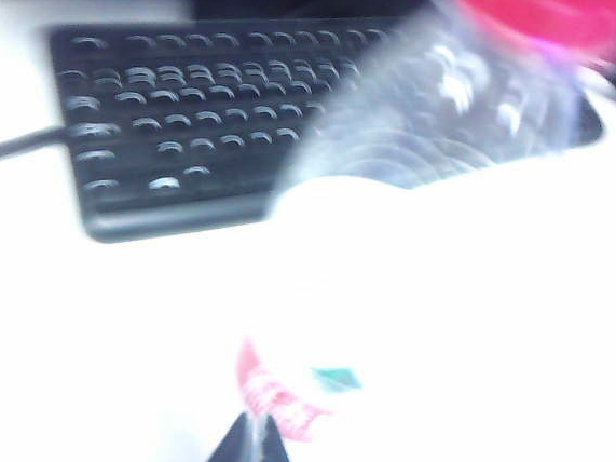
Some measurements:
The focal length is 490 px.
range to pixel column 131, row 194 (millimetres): 268
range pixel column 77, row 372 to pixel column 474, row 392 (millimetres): 206
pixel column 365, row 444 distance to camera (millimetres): 243
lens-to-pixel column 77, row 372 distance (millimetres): 228
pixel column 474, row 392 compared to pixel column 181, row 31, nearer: pixel column 474, row 392
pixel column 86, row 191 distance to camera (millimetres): 262
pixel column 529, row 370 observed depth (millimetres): 293
